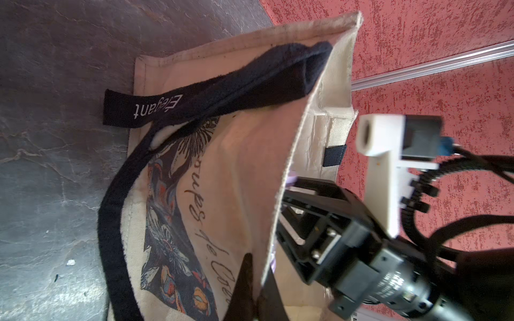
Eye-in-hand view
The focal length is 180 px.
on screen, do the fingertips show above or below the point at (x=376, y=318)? Above.
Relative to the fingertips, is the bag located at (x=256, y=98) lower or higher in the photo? Higher.
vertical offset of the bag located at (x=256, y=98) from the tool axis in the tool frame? Up by 7.1 centimeters.
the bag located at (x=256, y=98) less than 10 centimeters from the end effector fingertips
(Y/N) Y.
